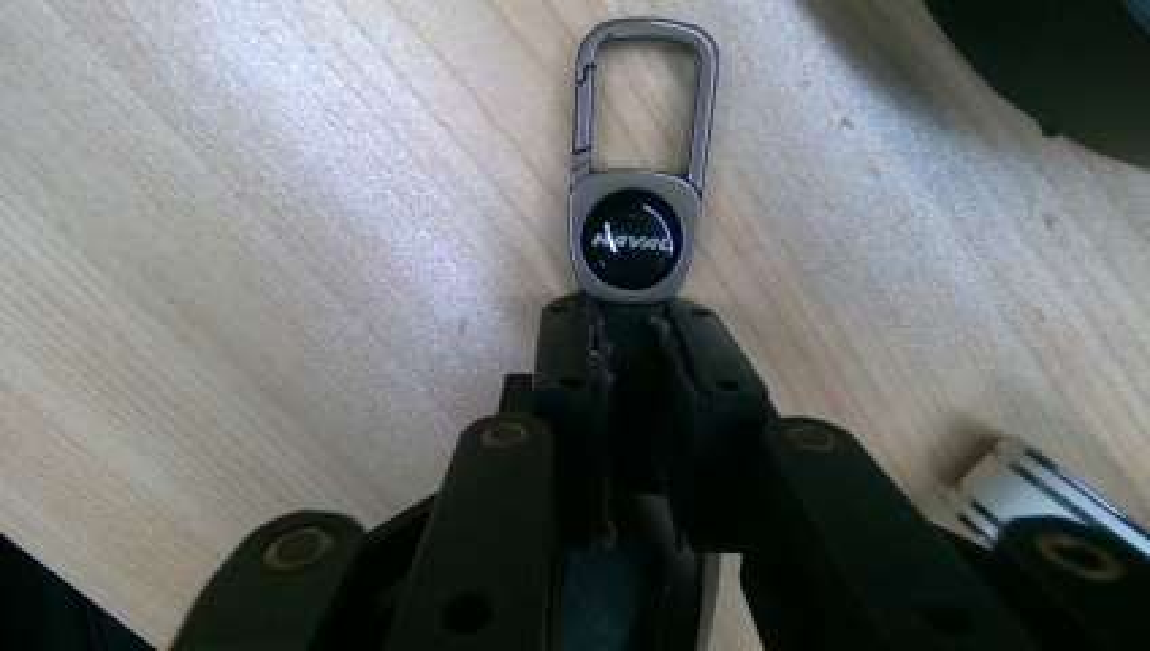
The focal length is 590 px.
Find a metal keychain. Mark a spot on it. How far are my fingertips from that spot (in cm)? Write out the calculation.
Where the fingertips would meet: pixel (620, 359), depth ~ 11.2 cm
Metal keychain: pixel (633, 207), depth ~ 8.0 cm
Forward = object depth - fingertip depth = 8.0 - 11.2 = -3.2 cm
Right of the fingertips ~ -0.1 cm
Down from the fingertips ~ -2.3 cm
Straight-line distance = sqrt(forward**2 + right**2 + down**2) = sqrt((-3.2)**2 + (-0.1)**2 + (-2.3)**2) = 3.9 cm
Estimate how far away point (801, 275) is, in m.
0.103
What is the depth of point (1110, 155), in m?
0.090
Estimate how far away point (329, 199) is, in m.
0.100
